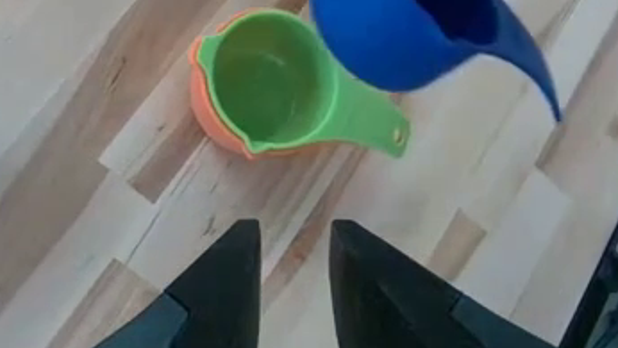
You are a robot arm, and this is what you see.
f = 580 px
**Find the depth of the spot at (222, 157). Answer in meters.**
around 0.374 m

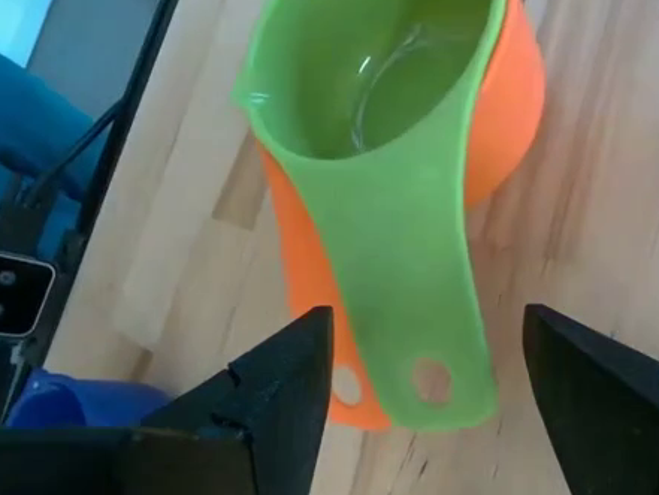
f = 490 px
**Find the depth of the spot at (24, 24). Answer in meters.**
around 2.804 m

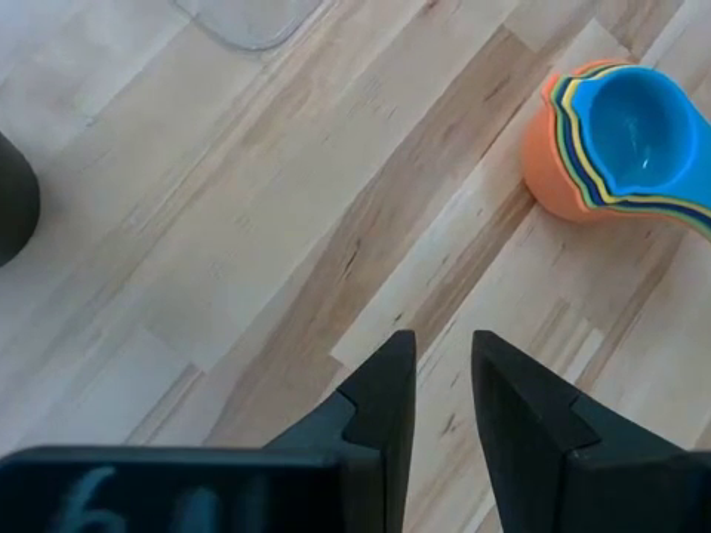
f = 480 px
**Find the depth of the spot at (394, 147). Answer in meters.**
around 0.287 m

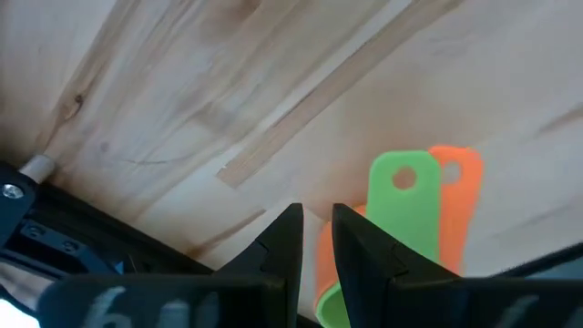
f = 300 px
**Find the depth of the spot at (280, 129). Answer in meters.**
around 0.163 m

